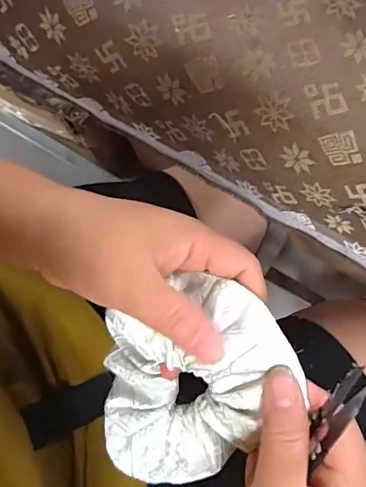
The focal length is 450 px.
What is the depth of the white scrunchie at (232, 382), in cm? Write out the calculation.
Edges: (191, 272), (191, 484)
Real size ≈ 11.1 cm
Apparent size = 484 - 272 = 212 px
Depth = focal length × real size / apparent size = 450 × 11.1 / 212 = 23.6 cm
